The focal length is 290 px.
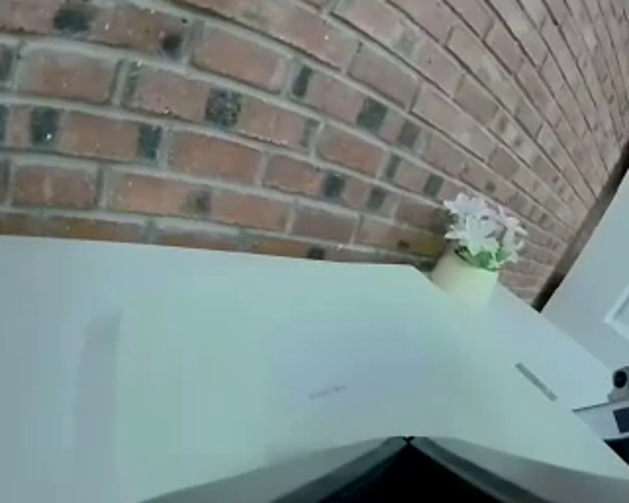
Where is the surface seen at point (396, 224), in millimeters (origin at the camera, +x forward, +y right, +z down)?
(538, 150, -54)

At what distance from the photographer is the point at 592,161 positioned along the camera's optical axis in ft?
2.385

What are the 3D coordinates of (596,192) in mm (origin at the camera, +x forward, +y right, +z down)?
(849, 1116, -292)

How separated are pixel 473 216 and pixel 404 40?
0.962 feet

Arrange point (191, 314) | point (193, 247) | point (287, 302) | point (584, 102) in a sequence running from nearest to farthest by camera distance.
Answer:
1. point (191, 314)
2. point (287, 302)
3. point (193, 247)
4. point (584, 102)

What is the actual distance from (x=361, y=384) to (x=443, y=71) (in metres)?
0.473

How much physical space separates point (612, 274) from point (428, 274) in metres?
0.924

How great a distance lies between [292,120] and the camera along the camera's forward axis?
15.21 inches

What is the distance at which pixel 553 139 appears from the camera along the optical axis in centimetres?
59.2

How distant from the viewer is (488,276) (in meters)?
0.474

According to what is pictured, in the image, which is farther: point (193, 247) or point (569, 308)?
point (569, 308)

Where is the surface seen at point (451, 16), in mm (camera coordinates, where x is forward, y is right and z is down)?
(367, 179, -373)

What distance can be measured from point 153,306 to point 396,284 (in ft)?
1.153

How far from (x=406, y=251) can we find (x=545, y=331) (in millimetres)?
373

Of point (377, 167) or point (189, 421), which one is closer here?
point (189, 421)

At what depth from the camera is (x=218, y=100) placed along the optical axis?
1.129 ft

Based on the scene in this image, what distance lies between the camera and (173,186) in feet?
1.220

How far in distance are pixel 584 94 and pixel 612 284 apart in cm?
75.1

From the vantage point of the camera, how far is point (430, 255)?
2.035 feet

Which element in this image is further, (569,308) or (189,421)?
(569,308)

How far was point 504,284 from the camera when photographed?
85.6cm

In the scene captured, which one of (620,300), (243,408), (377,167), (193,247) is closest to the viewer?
(243,408)

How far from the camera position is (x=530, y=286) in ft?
3.195
